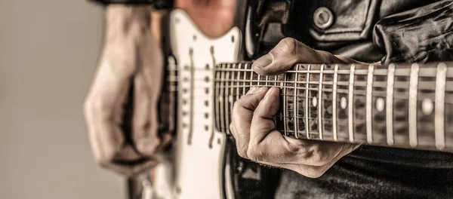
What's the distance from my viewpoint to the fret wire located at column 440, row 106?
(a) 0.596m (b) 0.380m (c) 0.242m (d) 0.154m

b

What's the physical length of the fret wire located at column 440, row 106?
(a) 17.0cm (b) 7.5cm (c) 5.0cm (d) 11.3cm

c

